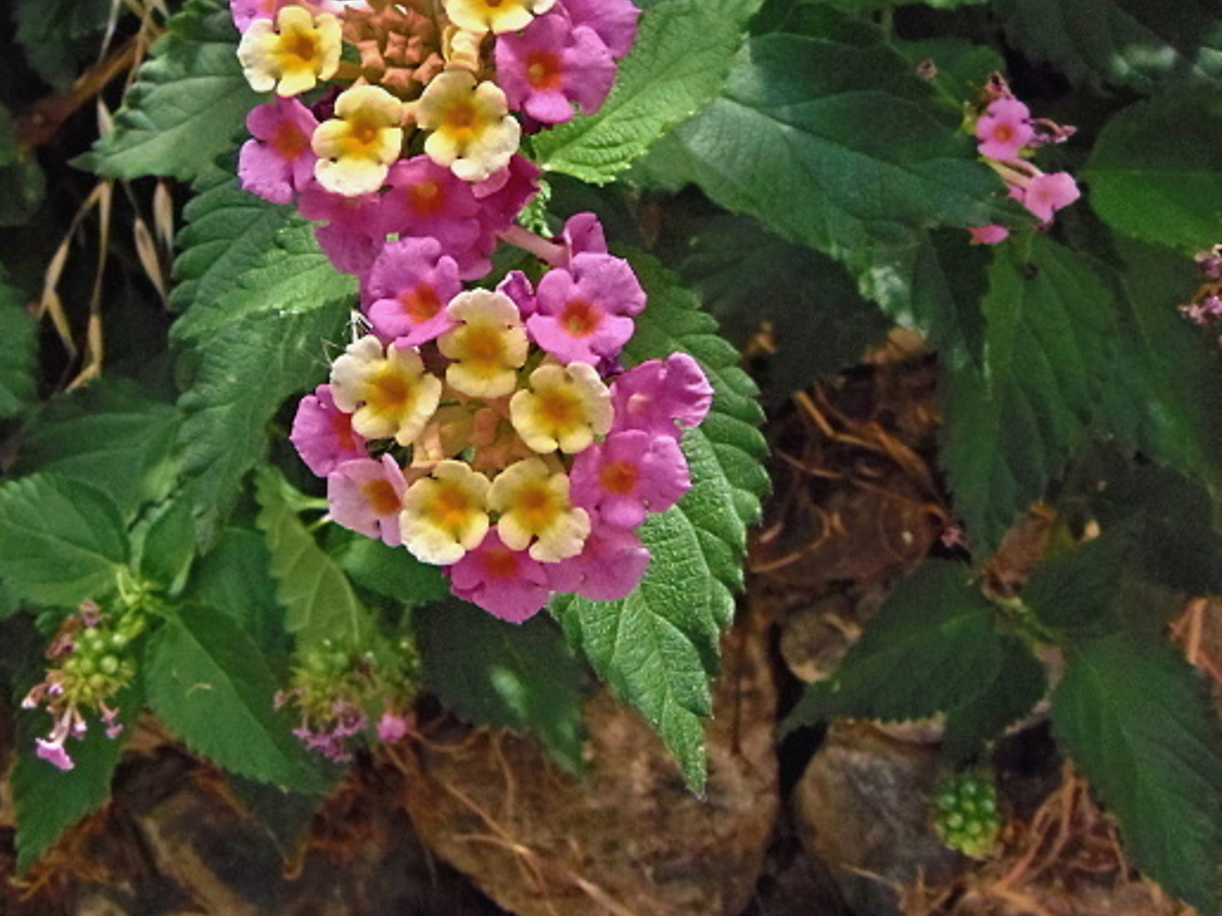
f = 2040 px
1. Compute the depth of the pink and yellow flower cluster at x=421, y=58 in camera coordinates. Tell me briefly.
About 7 in.
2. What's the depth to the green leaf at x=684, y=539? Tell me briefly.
The camera is 7 in from the green leaf at x=684, y=539.
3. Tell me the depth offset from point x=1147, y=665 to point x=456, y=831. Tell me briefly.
Just about 2 in.
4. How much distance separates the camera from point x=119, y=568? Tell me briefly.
9 in, roughly.
